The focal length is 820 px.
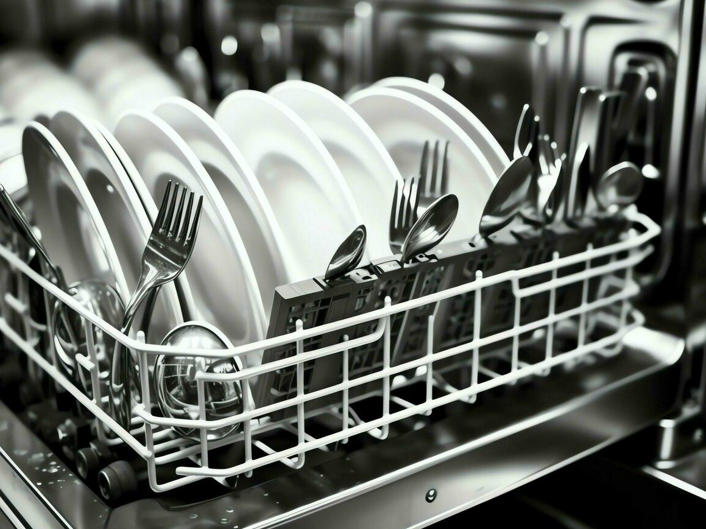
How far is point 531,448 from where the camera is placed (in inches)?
27.7

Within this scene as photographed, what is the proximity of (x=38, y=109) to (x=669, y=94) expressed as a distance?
90 centimetres

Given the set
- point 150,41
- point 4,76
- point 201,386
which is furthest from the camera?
point 150,41

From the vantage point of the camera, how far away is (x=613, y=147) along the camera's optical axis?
80 cm

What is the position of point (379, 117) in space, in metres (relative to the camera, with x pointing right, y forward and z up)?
(0.03, 0.82, 0.15)

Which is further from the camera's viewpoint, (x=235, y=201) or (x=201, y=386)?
(x=235, y=201)

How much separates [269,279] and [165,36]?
3.30 ft

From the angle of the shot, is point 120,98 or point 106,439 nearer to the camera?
point 106,439

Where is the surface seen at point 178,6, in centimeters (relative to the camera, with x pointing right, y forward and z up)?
(-33, 154, 49)

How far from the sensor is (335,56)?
1.29m

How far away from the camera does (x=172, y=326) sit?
24.5 inches

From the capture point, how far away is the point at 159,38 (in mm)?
1549

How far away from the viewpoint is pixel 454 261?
0.65 m

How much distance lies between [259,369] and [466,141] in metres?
0.32

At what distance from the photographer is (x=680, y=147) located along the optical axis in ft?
2.65

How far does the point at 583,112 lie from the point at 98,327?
491 mm

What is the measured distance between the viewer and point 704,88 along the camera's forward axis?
0.78 m

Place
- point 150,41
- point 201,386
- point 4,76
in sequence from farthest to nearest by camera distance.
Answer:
point 150,41
point 4,76
point 201,386

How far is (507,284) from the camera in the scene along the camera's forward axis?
0.72m

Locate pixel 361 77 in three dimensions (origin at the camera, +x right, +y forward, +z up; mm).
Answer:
(13, 1241, 285)

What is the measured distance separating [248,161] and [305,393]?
0.25 metres

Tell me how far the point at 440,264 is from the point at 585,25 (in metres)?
0.39

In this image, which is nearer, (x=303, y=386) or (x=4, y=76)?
(x=303, y=386)
